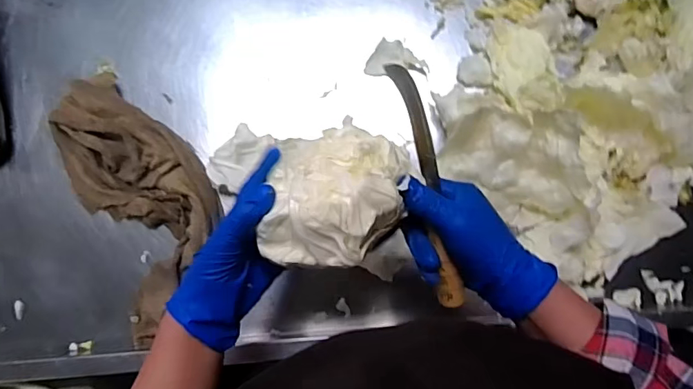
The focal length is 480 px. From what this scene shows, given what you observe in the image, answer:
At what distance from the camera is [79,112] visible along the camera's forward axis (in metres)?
0.546

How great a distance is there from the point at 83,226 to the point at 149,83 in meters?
0.188

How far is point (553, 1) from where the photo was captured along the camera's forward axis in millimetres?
558

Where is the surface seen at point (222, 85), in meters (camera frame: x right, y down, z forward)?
(-0.152, -0.134, 0.592)

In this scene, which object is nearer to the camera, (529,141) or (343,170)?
(343,170)

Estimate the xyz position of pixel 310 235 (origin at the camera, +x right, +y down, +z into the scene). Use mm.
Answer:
(-26, 30, 352)

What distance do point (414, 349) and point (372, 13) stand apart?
1.389 ft

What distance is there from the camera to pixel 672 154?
0.522 metres

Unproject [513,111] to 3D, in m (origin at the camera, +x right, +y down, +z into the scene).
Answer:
(0.175, -0.087, 0.507)

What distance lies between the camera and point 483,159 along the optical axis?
0.532 meters

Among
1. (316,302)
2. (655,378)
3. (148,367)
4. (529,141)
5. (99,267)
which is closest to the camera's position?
(655,378)

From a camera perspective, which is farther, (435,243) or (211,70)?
(211,70)

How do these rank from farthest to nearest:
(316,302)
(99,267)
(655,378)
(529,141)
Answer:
(316,302), (99,267), (529,141), (655,378)

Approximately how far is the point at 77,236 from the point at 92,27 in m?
0.261

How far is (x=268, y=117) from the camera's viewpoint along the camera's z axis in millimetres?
582

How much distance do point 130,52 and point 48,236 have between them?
242 mm

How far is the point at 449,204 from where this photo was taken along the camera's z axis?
0.370 metres

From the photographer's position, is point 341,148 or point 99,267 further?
point 99,267

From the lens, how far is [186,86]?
59.1 centimetres

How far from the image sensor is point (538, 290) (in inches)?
14.34

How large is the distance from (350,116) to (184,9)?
251mm

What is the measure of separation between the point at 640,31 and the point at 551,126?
16.7 cm

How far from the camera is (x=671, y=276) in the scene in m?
0.551
